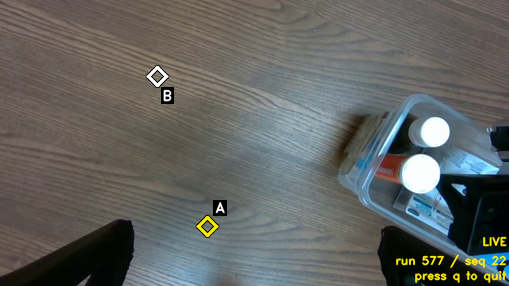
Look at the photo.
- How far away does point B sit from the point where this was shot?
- 0.343 meters
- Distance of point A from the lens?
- 0.352 meters
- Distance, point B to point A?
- 0.214 meters
